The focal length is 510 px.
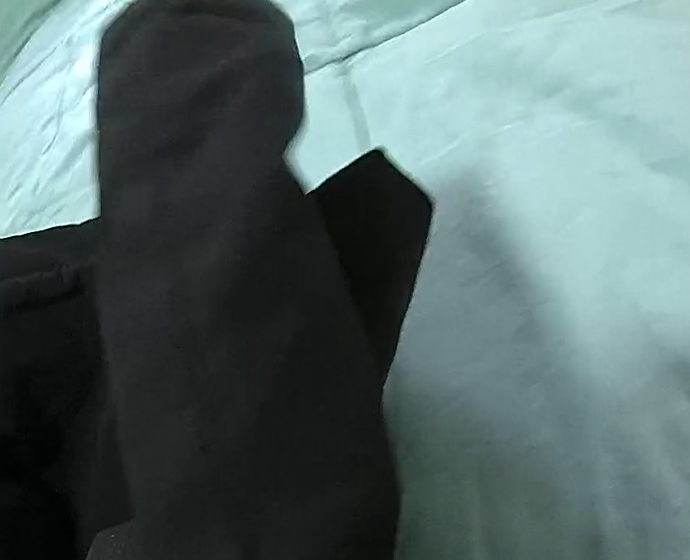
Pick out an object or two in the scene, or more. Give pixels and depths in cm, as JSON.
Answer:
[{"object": "bed", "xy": [604, 219], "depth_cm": 20.0}]

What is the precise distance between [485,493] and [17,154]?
0.648m

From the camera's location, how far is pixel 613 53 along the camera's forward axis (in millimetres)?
222

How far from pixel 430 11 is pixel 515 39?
0.066 meters

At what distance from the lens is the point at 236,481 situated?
0.228 ft

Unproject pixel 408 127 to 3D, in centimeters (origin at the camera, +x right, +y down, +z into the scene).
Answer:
(3.7, -8.2, 26.7)

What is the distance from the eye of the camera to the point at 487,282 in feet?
0.693

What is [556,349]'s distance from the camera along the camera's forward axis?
0.188m

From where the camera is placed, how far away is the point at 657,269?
0.593ft

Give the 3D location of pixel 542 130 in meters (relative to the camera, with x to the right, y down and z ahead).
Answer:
(0.098, -0.074, 0.229)

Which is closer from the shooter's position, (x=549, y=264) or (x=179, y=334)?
(x=179, y=334)

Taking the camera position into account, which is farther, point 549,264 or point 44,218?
point 44,218

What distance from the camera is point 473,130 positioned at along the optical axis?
246 mm

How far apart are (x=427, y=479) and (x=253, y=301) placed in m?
0.140

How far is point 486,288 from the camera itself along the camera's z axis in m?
0.210

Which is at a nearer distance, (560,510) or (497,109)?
(560,510)

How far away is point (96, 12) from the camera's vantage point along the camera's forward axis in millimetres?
588

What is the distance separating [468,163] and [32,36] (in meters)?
0.833
